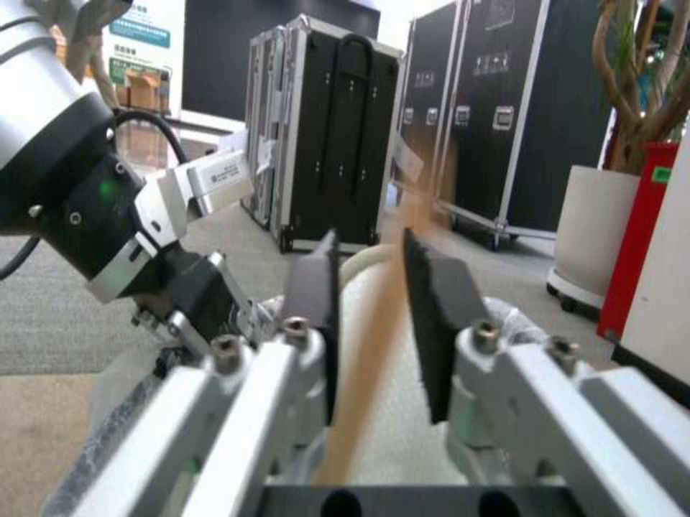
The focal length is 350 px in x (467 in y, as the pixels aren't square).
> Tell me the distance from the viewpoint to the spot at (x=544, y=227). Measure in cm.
236.4 cm.
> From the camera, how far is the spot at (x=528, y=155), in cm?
217.4 cm.
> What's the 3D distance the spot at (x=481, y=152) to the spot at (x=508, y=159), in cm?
22.5 cm.
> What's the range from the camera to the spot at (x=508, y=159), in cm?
215.2 cm.
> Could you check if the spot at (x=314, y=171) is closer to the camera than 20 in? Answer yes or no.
No.
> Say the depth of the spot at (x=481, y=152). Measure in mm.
2345 mm.
